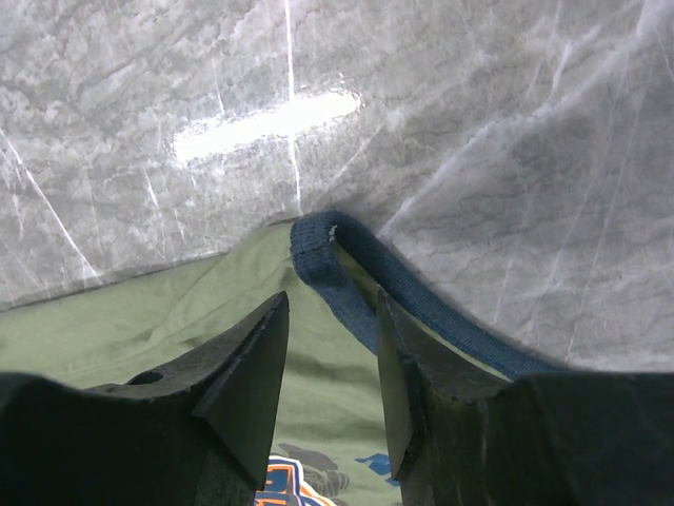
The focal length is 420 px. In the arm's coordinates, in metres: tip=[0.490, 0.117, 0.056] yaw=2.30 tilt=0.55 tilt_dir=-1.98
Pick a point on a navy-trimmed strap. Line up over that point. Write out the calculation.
Navy-trimmed strap: at (317, 264)
Going straight down, the gripper lands at: (341, 284)
Gap right in the image: about -0.008 m
Gap up in the image: about 0.011 m
Image right, in the arm's axes = (cos(yaw), sin(yaw)) = (cos(2.30), sin(2.30)) = (-0.666, 0.746)
Image up, in the arm's axes = (-sin(yaw), cos(yaw)) = (-0.746, -0.666)
Move = gap right * image right + gap up * image up = -0.008 * (-0.666, 0.746) + 0.011 * (-0.746, -0.666) = (-0.003, -0.013) m
Goal = tip + move = (0.490, 0.117) + (-0.003, -0.013) = (0.487, 0.104) m
Length of the move = sqrt((-0.003)^2 + (-0.013)^2) = 0.013 m
Lined up to begin with (within 0.02 m)? 0.013 < 0.02, so yes
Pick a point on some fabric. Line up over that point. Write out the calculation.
Fabric: at (101, 336)
Going straight down, the gripper lands at: (341, 284)
Gap right in the image: about -0.147 m
Gap up in the image: about -0.058 m
Image right, in the arm's axes = (cos(yaw), sin(yaw)) = (cos(2.30), sin(2.30)) = (-0.666, 0.746)
Image up, in the arm's axes = (-sin(yaw), cos(yaw)) = (-0.746, -0.666)
Move = gap right * image right + gap up * image up = -0.147 * (-0.666, 0.746) + (-0.058) * (-0.746, -0.666) = (0.141, -0.071) m
Goal = tip + move = (0.490, 0.117) + (0.141, -0.071) = (0.631, 0.046) m
Length of the move = sqrt(0.141^2 + (-0.071)^2) = 0.158 m
Lined up to begin with (within 0.02 m)? 0.158 >= 0.02, so no
